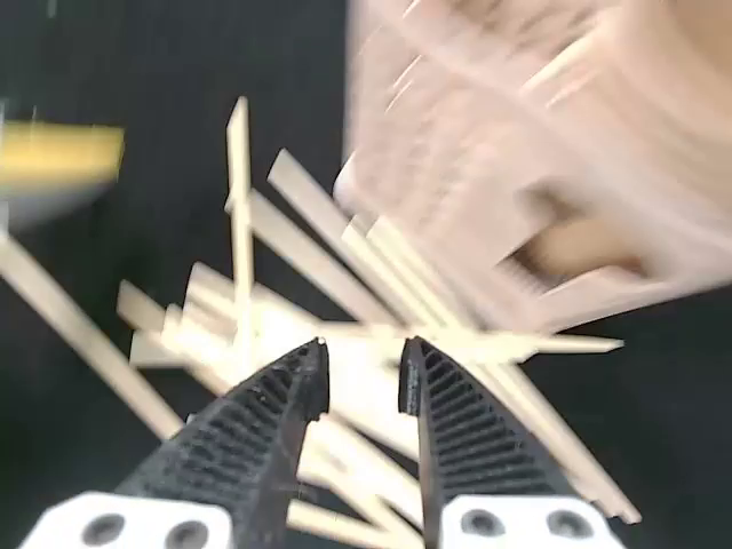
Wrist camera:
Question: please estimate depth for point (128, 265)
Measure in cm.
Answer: It's 25.5 cm away.

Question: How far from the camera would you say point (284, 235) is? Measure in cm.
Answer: Close to 26.6 cm.

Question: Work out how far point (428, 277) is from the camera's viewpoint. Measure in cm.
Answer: About 26.7 cm.

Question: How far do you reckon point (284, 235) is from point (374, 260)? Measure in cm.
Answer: They're about 4.8 cm apart.

